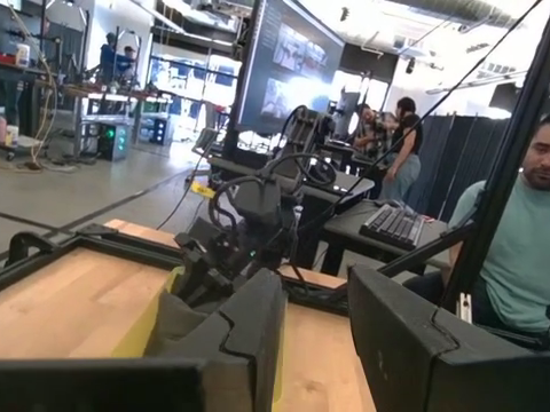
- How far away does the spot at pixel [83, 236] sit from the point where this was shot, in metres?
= 0.72
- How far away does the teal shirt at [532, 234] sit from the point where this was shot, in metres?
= 1.15
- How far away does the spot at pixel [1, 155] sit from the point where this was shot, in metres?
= 4.02
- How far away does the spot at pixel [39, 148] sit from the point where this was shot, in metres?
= 4.09
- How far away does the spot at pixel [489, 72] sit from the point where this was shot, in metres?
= 4.69
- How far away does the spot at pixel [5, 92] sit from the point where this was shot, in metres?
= 3.98
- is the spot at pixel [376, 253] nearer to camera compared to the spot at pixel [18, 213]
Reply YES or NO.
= YES.
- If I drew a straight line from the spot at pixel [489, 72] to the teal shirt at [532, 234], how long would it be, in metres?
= 4.40
